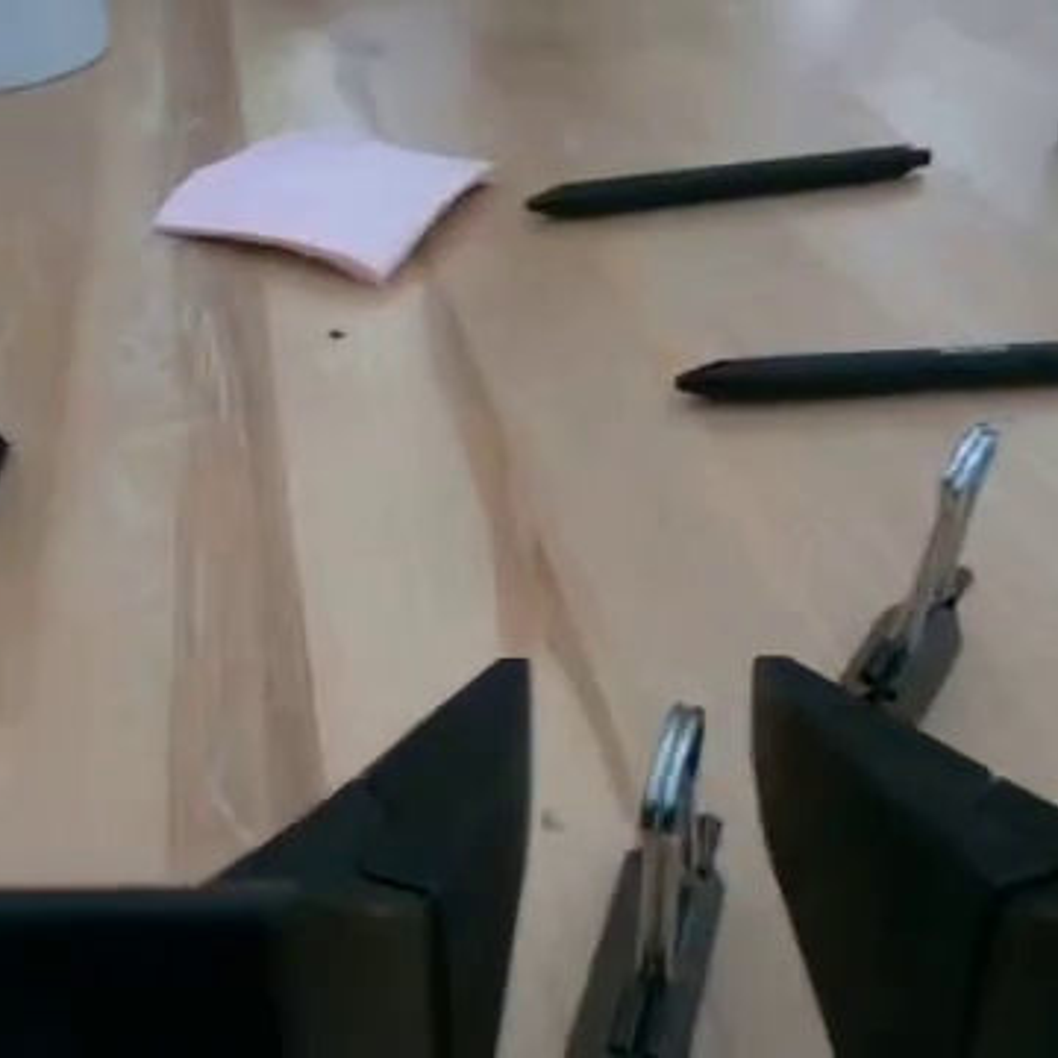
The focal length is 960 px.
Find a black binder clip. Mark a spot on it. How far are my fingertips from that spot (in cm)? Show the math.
Where the fingertips would meet: pixel (637, 697), depth ~ 10.9 cm
Black binder clip: pixel (653, 985), depth ~ 12.4 cm
Ahead = object depth - fingertip depth = 12.4 - 10.9 = 1.5 cm
Right of the fingertips ~ 0.4 cm
Down from the fingertips ~ 4.0 cm
Straight-line distance = sqrt(ahead**2 + right**2 + down**2) = sqrt(1.5**2 + 0.4**2 + 4.0**2) = 4.3 cm
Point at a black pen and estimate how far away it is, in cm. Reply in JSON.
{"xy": [806, 377], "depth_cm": 22.3}
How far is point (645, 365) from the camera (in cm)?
23.3
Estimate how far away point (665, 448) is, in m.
0.211
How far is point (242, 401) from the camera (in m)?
0.216
